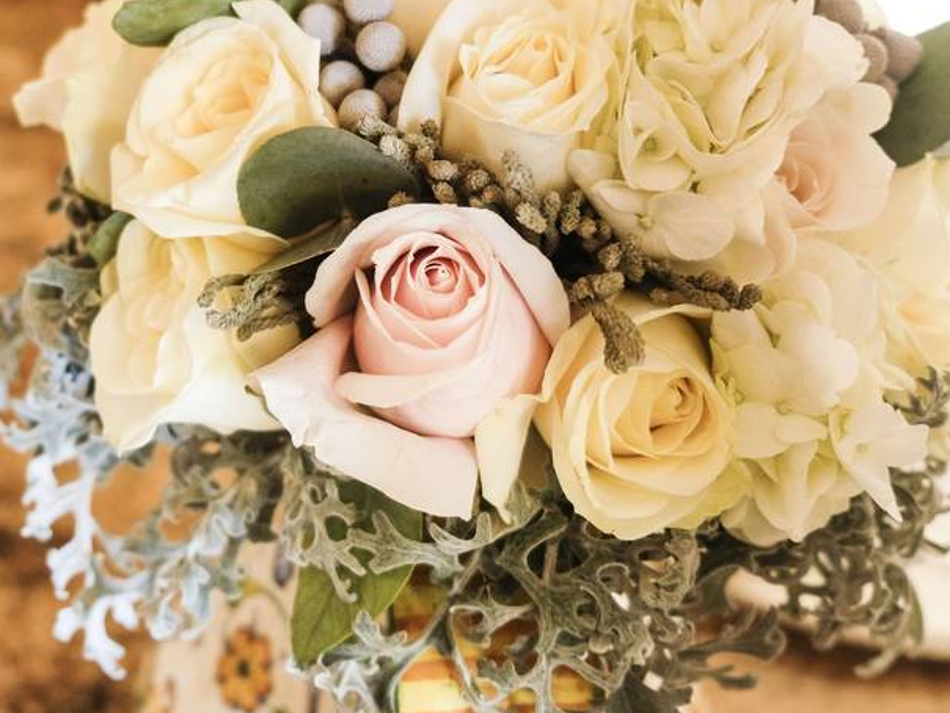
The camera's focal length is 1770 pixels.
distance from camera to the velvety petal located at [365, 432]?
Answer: around 38.4 centimeters
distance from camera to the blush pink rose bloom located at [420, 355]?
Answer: around 38.2 centimeters
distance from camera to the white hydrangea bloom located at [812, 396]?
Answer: around 39.1 centimeters
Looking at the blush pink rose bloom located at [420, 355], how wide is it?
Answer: around 6.5 centimeters
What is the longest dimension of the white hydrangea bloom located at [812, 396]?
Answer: around 6.7 centimeters
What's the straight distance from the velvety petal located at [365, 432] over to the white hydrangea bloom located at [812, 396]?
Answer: around 9.9 centimeters
